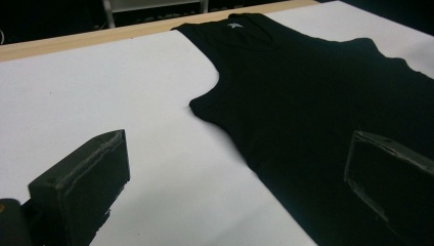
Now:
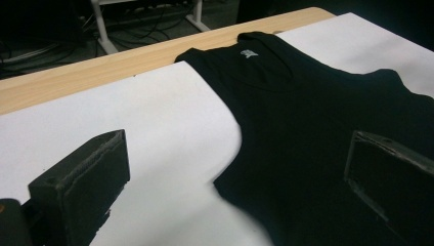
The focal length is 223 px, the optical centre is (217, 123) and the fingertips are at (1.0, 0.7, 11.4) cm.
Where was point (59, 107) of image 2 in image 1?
[66, 56]
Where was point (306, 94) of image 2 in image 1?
[283, 53]
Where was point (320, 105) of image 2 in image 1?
[295, 61]
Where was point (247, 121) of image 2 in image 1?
[225, 69]
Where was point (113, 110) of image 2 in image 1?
[111, 59]
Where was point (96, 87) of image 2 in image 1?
[98, 44]
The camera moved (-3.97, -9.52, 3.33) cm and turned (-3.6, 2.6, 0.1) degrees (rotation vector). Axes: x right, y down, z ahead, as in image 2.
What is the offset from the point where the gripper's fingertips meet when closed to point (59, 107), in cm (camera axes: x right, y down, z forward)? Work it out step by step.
Match in image 1: (66, 56)
Lens distortion: small
Without the rotation = (66, 56) rotated by (3.6, -2.6, -0.1) degrees = (47, 38)
Disparity in y = 38 - 107 = -69 px
Pixels from centre = 38 - 123 = -85 px
Depth = (focal length * move down - pixels from centre * move ahead) / disparity = (223 * (-9.52) - (-85) * 3.33) / (-69) = (-2122.96 - (-283.05)) / (-69) = -1839.91 / (-69) = 26.7 cm
Right of the camera = (x - centre x) * depth / focal length = (59 - 217) * 26.7 / 223 = -18.9 cm
Down from the camera = (y - centre y) * depth / focal length = (107 - 123) * 26.7 / 223 = -1.9 cm
Offset = (right, down, depth) - fingertips = (-18.9, -1.9, 26.7) - (1.0, 0.7, 11.4) = (-19.9, -2.6, 15.3) cm
Between the fingers? no
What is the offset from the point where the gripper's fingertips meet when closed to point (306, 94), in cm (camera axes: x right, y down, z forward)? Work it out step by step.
Match in image 1: (283, 53)
Lens distortion: small
Without the rotation = (283, 53) rotated by (3.6, -2.6, -0.1) degrees = (273, 38)
Disparity in y = 38 - 94 = -56 px
Pixels from centre = 38 - 123 = -85 px
Depth = (focal length * move down - pixels from centre * move ahead) / disparity = (223 * (-9.52) - (-85) * 3.33) / (-56) = (-2122.96 - (-283.05)) / (-56) = -1839.91 / (-56) = 32.9 cm
Right of the camera ≈ 13.3 cm
Down from the camera ≈ -4.2 cm
Offset = (right, down, depth) - fingertips = (13.3, -4.2, 32.9) - (1.0, 0.7, 11.4) = (12.3, -4.9, 21.5) cm
Between the fingers? no
